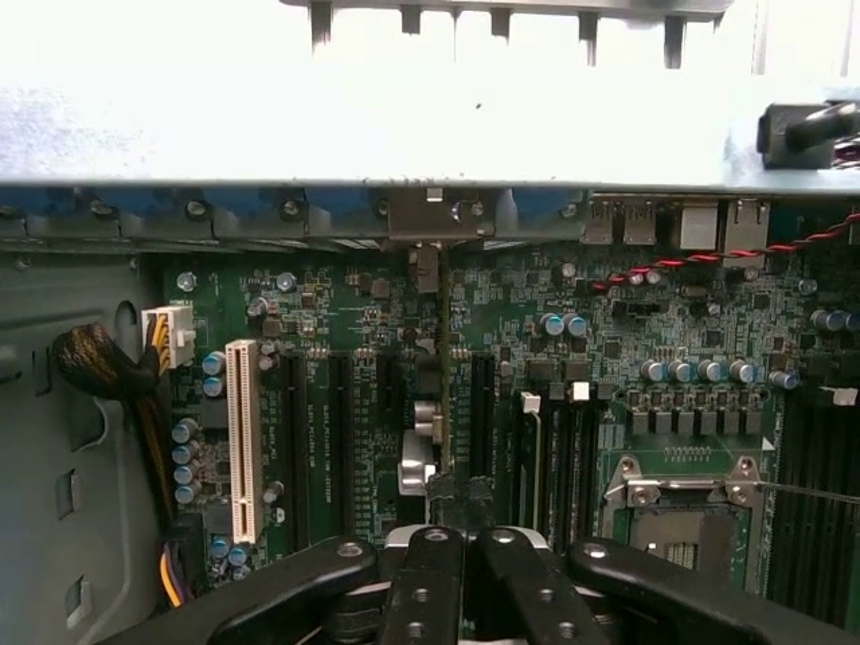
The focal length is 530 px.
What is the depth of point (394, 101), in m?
0.07
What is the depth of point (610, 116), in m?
0.08
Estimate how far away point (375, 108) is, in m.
0.07
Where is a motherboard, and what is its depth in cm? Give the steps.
Position in the image: (562, 393)
Edge pixels: (170, 389), (790, 398)
Apparent size = √((790 - 170)² + (398 - 389)²) = 620 px
True size ≈ 27.9 cm
Distance from the camera = focal length × true size / apparent size = 530 × 27.9 / 620 = 23.9 cm
